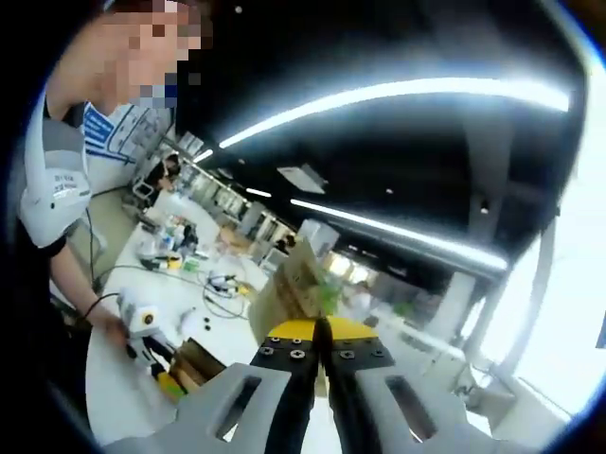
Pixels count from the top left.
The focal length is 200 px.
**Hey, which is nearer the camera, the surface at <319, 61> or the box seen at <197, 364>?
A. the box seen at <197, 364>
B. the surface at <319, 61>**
A.

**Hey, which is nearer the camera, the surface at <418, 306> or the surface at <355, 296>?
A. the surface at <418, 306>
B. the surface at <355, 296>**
B.

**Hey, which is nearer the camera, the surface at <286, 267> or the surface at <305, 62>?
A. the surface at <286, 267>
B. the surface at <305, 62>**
A.

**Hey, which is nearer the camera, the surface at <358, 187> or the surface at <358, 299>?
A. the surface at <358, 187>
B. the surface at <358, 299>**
B.

